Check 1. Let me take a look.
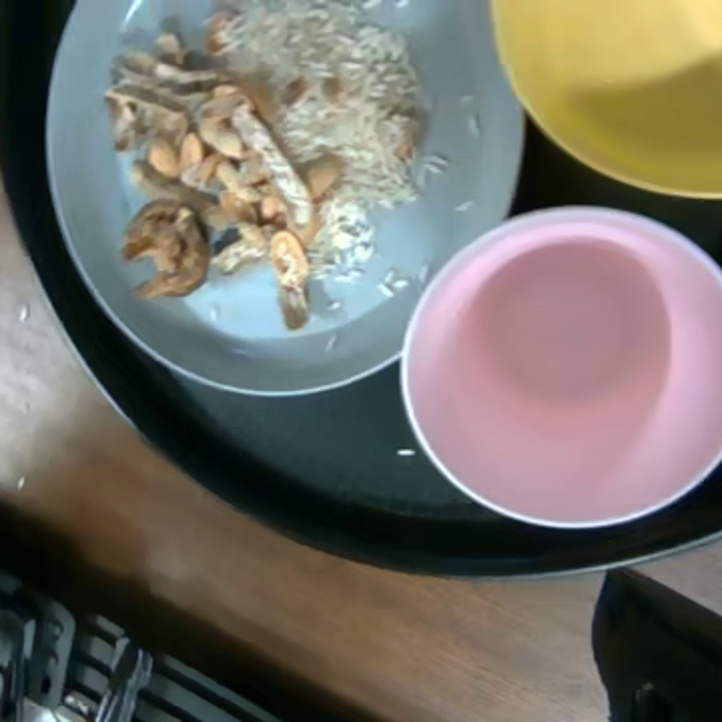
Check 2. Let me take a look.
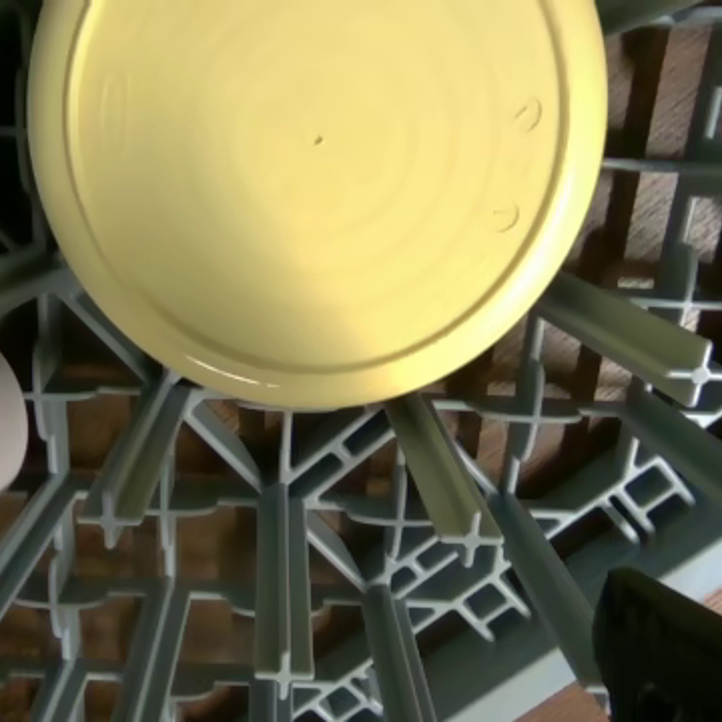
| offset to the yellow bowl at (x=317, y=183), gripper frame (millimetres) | right: 6, up: 52 and forward: 40 |
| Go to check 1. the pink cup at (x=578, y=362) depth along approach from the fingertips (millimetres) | 132 |
